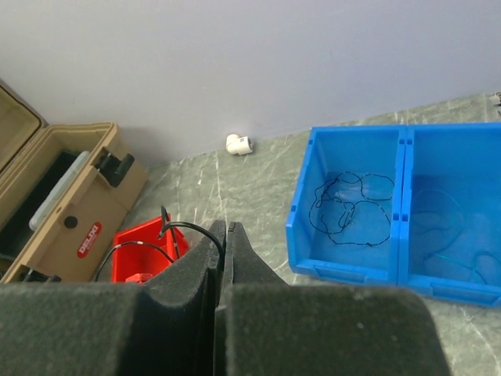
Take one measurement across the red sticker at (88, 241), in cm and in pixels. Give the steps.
True size ≈ 7.8 cm
Edges: (78, 257), (100, 222)
Size in pixels = √((100 − 78)² + (257 − 222)²) = 41 px
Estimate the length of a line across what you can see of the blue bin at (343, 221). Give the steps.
True size ≈ 14.8 cm
Edges: (293, 200), (400, 206)
Size in pixels = √((400 − 293)² + (206 − 200)²) = 107 px
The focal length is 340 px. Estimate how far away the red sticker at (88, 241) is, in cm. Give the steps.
Depth = focal length × true size ÷ size in pixels = 340 × 7.8 ÷ 41 = 64.7 cm
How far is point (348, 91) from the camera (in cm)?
67.9
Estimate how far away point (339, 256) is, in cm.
55.2
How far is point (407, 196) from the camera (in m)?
0.456
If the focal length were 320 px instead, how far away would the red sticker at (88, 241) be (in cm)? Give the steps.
Depth = focal length × true size ÷ size in pixels = 320 × 7.8 ÷ 41 = 60.9 cm
